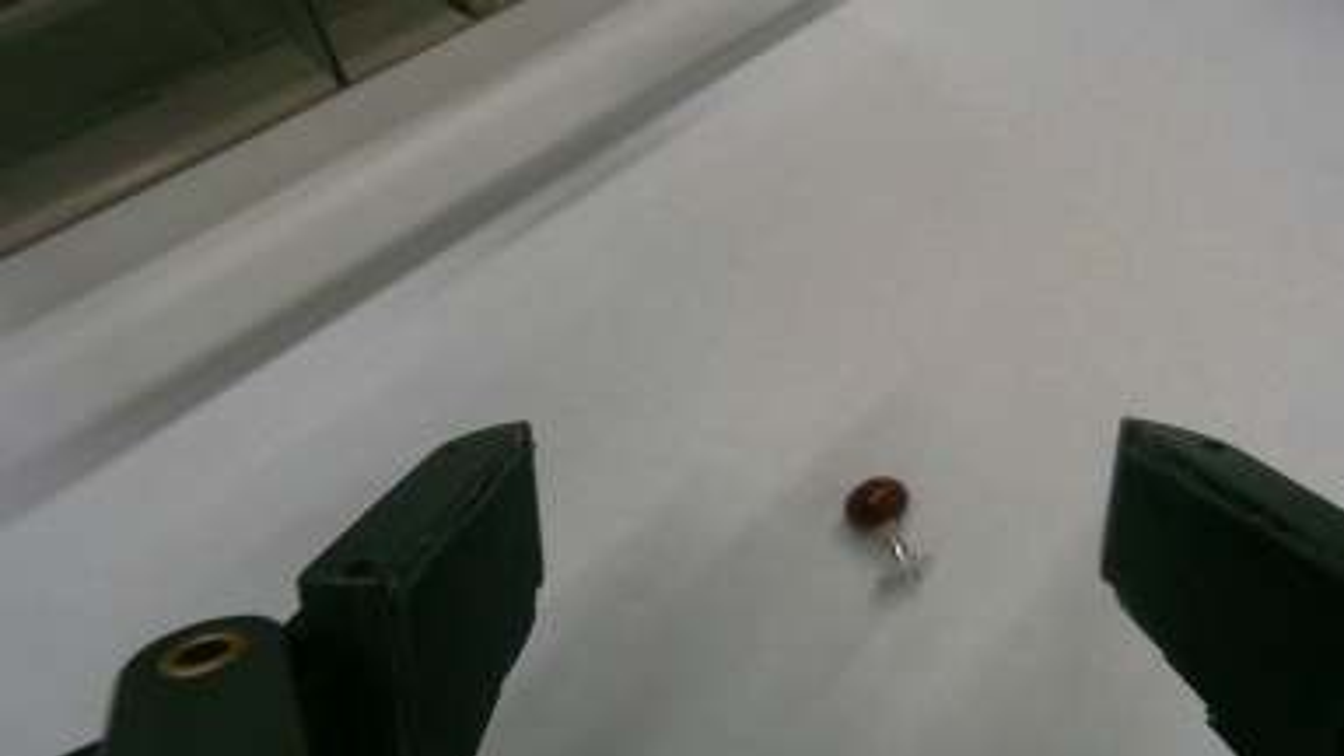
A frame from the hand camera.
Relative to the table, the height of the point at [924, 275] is 0.00 metres.
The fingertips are 0.03 metres off the table.
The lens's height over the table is 0.13 metres.
